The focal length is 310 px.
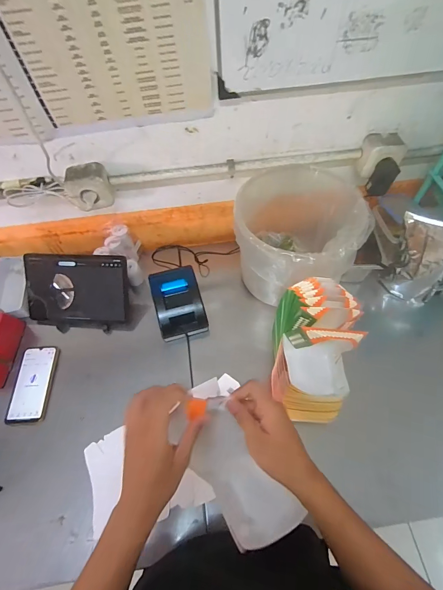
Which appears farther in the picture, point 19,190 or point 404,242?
point 404,242

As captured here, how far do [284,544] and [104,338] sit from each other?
21.99 inches

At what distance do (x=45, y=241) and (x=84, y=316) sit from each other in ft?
0.775

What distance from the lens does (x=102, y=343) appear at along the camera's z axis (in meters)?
0.752

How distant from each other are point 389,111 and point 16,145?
29.09 inches

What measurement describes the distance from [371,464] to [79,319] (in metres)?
1.188

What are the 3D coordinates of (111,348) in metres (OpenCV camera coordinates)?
(-0.272, 0.131, 0.756)

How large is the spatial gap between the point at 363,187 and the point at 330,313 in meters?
0.367

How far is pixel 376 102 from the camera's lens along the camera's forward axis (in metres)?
0.606

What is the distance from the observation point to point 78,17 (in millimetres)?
429

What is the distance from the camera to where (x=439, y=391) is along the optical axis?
1.041m

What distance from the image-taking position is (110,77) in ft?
1.627

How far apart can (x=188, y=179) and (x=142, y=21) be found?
28.0 cm

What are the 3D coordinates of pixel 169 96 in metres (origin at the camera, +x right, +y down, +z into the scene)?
(-0.092, -0.349, 0.540)

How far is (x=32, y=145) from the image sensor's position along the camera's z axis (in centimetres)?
58.7

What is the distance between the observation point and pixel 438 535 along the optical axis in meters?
1.832

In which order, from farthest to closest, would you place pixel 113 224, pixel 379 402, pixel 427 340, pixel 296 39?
pixel 379 402
pixel 427 340
pixel 113 224
pixel 296 39

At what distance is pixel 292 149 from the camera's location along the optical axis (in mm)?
652

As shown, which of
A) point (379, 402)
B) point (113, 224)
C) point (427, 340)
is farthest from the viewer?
point (379, 402)

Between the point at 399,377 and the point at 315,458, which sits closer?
the point at 399,377

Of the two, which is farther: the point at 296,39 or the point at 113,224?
the point at 113,224

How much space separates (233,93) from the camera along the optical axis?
54.4 centimetres

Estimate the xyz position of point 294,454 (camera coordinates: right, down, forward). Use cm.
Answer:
(8.9, 19.5, 37.4)
